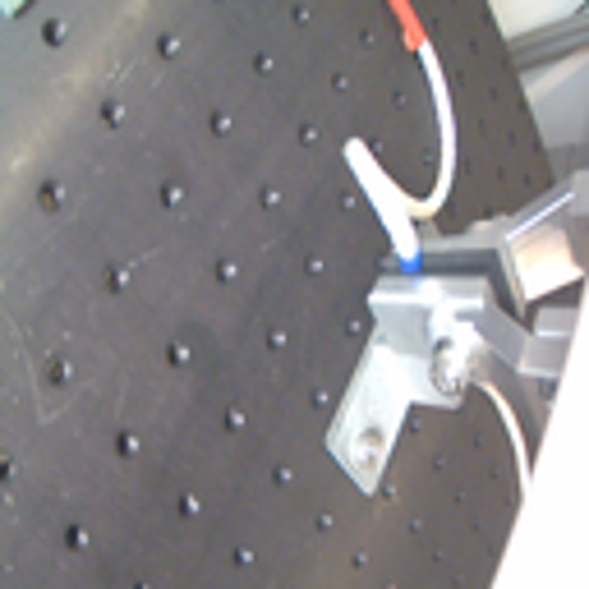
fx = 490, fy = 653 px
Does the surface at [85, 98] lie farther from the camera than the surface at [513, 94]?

No

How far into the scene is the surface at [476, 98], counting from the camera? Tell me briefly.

Roughly 23.9 centimeters from the viewpoint.

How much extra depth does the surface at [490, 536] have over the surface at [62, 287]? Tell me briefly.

Estimated 12.5 centimeters.

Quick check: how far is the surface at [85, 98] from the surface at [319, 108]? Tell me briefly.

Roughly 8.5 centimeters.

